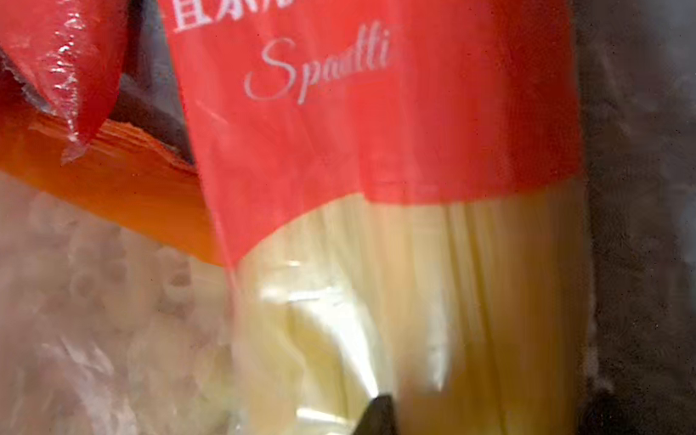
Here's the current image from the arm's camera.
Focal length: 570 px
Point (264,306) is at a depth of 4.5 in.
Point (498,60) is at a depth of 2.7 in.
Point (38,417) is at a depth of 7.6 in.
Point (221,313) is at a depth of 5.9 in.
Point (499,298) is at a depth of 3.0 in.
